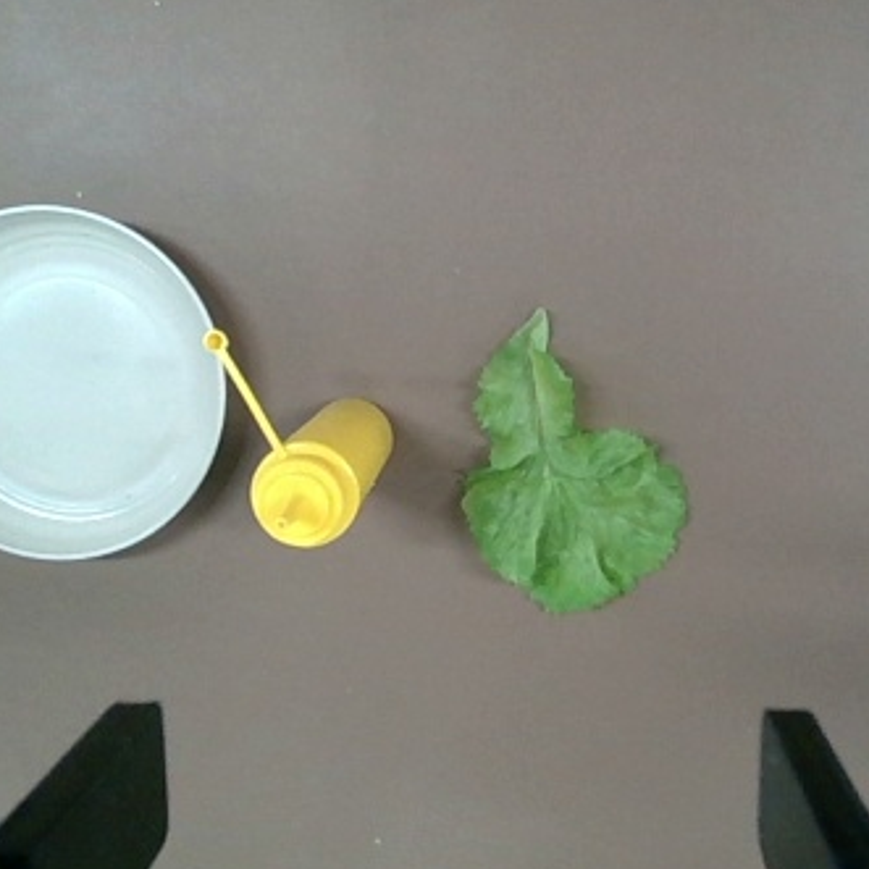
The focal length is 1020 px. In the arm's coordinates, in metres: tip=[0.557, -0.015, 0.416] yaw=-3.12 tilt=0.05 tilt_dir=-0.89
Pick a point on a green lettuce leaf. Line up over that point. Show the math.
Green lettuce leaf: pixel (576, 510)
Where the gripper would land: (536, 419)
Error right in the picture ≈ 0.021 m
Error up in the picture ≈ -0.052 m
Picture right, in the arm's axes = (cos(yaw), sin(yaw)) = (cos(-3.12), sin(-3.12)) = (-1.000, -0.022)
Picture up, in the arm's axes = (-sin(yaw), cos(yaw)) = (0.022, -1.000)
Move = error right * picture right + error up * picture up = 0.021 * (-1.000, -0.022) + (-0.052) * (0.022, -1.000) = (-0.022, 0.052) m
New position = tip + move = (0.557, -0.015) + (-0.022, 0.052) = (0.535, 0.037) m
Distance to move = sqrt((-0.022)^2 + 0.052^2) = 0.056 m
Lined up already (within 0.02 m)? 0.056 >= 0.02, so no
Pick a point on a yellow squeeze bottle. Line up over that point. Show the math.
Yellow squeeze bottle: pixel (318, 471)
Where the gripper would land: (536, 419)
Error right in the picture ≈ -0.089 m
Error up in the picture ≈ -0.005 m
Picture right, in the arm's axes = (cos(yaw), sin(yaw)) = (cos(-3.12), sin(-3.12)) = (-1.000, -0.022)
Picture up, in the arm's axes = (-sin(yaw), cos(yaw)) = (0.022, -1.000)
Move = error right * picture right + error up * picture up = -0.089 * (-1.000, -0.022) + (-0.005) * (0.022, -1.000) = (0.089, 0.007) m
New position = tip + move = (0.557, -0.015) + (0.089, 0.007) = (0.646, -0.008) m
Distance to move = sqrt(0.089^2 + 0.007^2) = 0.089 m
Lined up already (within 0.02 m)? 0.089 >= 0.02, so no
